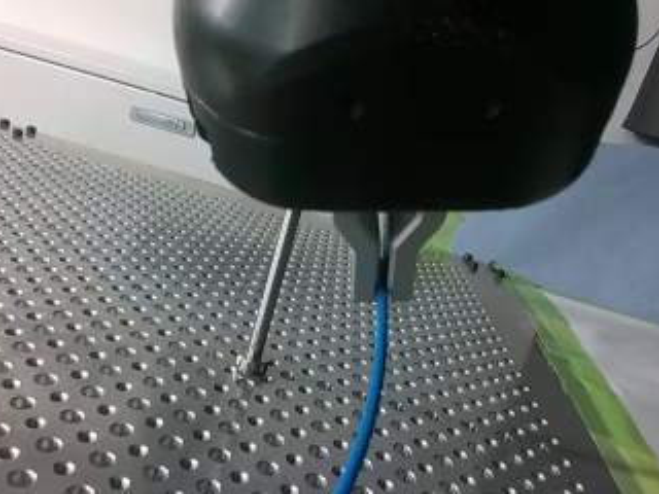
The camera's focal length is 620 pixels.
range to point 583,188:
103.0 cm.
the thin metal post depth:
31.4 cm.
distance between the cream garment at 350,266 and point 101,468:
Not in frame.
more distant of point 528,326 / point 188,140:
Point 188,140.
